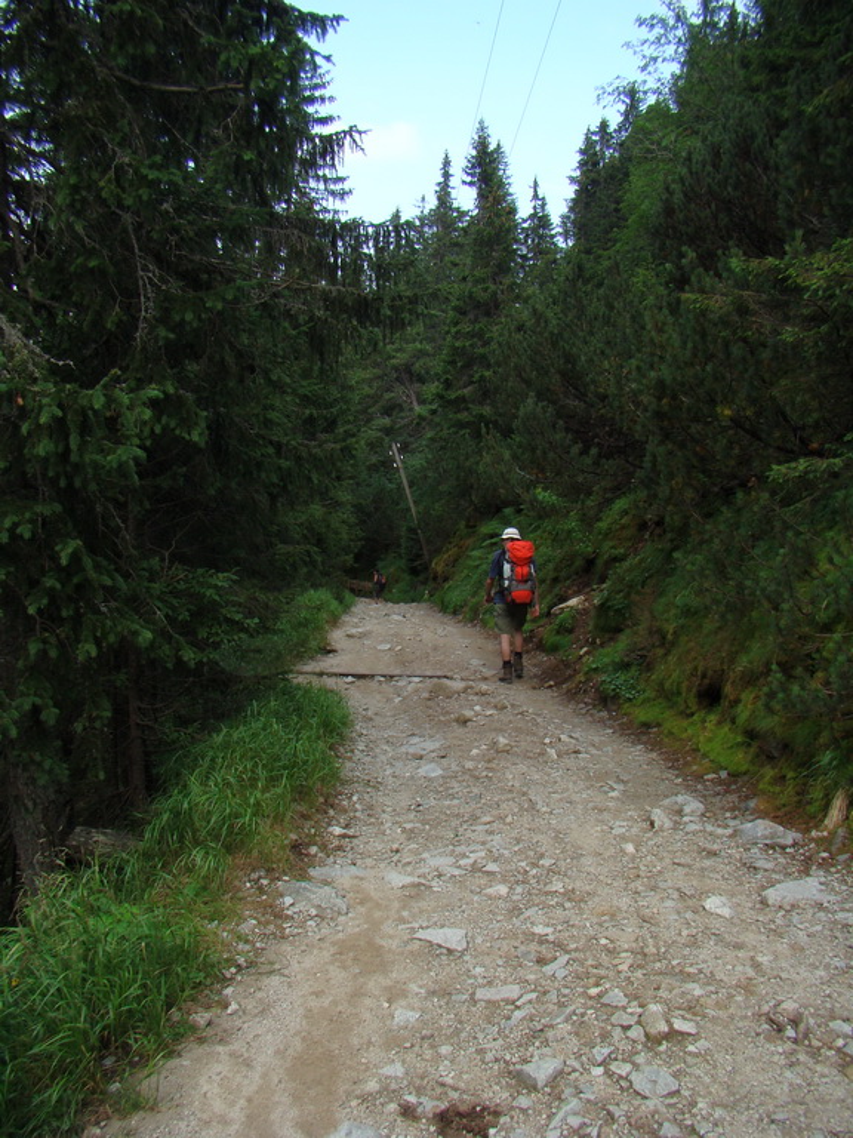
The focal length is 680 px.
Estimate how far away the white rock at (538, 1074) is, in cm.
269.9
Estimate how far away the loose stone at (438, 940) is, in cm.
374.8
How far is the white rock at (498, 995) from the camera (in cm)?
322.9
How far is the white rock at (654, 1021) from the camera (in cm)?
286.9
